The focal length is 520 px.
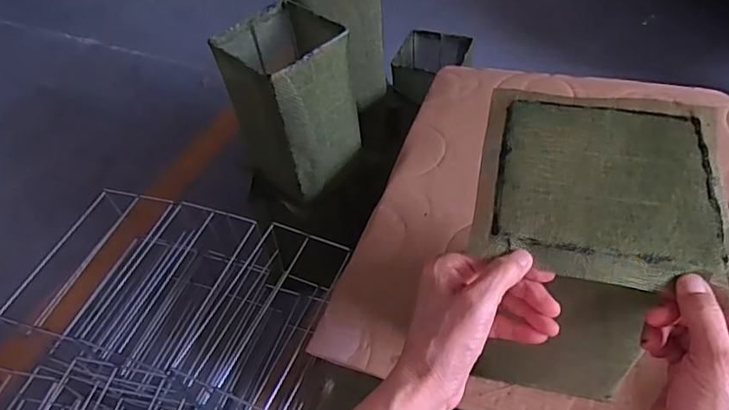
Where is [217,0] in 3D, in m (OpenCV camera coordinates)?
(-0.502, -0.698, 1.761)

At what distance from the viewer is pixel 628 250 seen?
328mm

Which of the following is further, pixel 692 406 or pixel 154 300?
pixel 154 300

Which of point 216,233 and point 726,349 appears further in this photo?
point 216,233

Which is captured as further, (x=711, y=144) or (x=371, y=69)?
(x=371, y=69)

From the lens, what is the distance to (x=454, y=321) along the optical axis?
0.31 m

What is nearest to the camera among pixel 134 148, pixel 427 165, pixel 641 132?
pixel 641 132

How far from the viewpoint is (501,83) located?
823 millimetres

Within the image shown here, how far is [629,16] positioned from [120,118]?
157.9cm

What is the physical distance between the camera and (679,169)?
36.6cm

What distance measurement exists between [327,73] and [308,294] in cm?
36.8

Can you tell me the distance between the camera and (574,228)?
13.35 inches

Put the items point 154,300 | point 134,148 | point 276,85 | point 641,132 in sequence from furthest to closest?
1. point 134,148
2. point 154,300
3. point 276,85
4. point 641,132

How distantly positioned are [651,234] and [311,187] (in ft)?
1.76

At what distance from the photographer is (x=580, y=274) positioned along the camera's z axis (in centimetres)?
33.7

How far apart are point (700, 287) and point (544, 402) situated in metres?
0.24

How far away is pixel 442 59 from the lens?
1122mm

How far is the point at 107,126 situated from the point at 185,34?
1.305 ft

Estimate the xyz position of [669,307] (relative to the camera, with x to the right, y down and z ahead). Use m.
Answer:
(0.192, 0.064, 0.325)

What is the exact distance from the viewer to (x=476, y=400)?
519 mm

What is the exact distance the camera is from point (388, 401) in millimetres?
302

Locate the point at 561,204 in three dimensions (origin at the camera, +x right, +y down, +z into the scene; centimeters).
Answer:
(13.4, 0.0, 35.2)

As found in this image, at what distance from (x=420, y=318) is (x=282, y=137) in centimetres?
45.1
